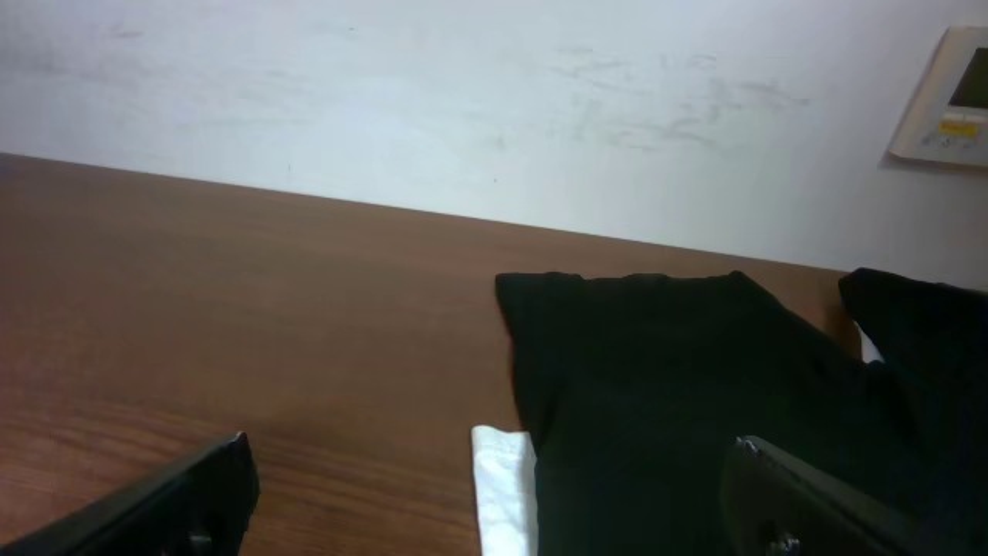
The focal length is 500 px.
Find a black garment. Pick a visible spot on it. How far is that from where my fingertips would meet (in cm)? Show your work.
Where the fingertips would meet: at (488, 460), depth: about 9.5 cm
Black garment: at (670, 365), depth: about 38.8 cm
Ahead = object depth - fingertip depth = 38.8 - 9.5 = 29.3 cm
Right of the fingertips: about 14.1 cm
Down from the fingertips: about 3.4 cm
Distance = sqrt(ahead^2 + right^2 + down^2) = sqrt(29.3^2 + 14.1^2 + 3.4^2) = 32.7 cm
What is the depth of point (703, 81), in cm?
53.2
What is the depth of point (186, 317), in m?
0.409
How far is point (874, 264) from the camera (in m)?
0.593
